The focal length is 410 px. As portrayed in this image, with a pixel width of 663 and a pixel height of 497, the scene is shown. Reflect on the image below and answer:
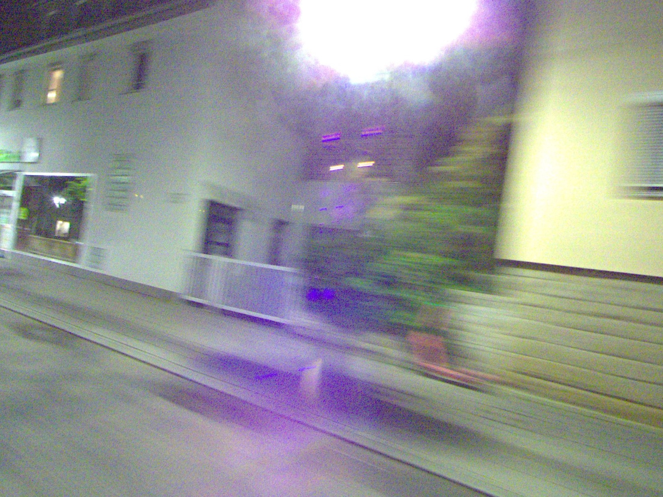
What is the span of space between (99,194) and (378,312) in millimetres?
9180

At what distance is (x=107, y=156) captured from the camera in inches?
458

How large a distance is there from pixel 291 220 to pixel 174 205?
14.1ft

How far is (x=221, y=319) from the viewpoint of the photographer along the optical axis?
835cm

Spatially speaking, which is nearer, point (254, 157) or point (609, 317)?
point (609, 317)

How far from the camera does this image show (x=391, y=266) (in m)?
6.57

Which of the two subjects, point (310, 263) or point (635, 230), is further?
point (310, 263)

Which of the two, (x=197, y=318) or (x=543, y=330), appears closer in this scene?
(x=543, y=330)

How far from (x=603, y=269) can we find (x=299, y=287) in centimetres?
490

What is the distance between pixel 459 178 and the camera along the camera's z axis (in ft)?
26.3

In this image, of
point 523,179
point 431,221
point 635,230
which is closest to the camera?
point 635,230

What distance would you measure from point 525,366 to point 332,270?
3.48m

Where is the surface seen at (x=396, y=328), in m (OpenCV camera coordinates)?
(1.08, 1.28, 6.83)

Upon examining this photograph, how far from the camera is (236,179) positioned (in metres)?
11.0

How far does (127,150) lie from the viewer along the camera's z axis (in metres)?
11.2

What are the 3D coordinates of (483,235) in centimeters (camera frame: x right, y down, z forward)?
(266, -21, 728)

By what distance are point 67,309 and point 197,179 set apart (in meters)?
4.07

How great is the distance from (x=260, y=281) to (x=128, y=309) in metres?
2.74

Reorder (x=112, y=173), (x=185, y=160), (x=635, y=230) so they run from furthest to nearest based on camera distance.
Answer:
(x=112, y=173)
(x=185, y=160)
(x=635, y=230)

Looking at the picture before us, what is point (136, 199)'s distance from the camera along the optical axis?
10.8m

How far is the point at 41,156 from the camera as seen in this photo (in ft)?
44.3

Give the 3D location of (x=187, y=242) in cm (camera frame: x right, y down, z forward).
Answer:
(-350, -14, 980)

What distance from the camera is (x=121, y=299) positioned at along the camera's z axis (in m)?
9.07
